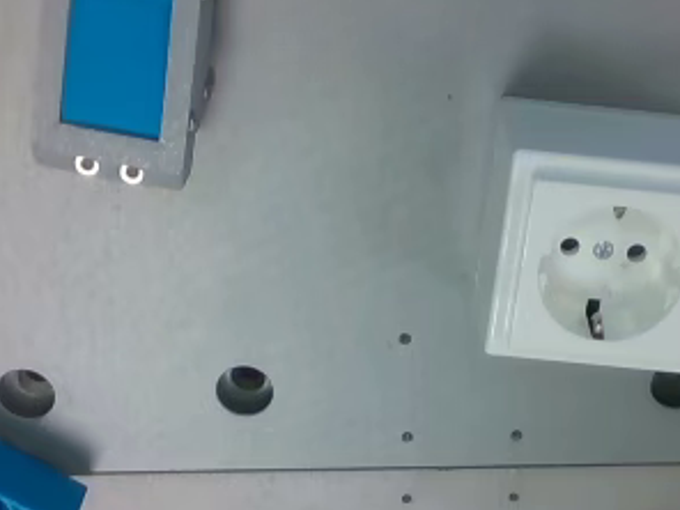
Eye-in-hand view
Looking at point (343, 279) and the blue strip located at (129, 40), what sits nearer the lens is the blue strip located at (129, 40).
Measured in 3D, the distance from the blue strip located at (129, 40) to the white socket located at (612, 265) is 145 mm.
From where the picture was taken, the white socket located at (612, 265) is about 390 mm away.
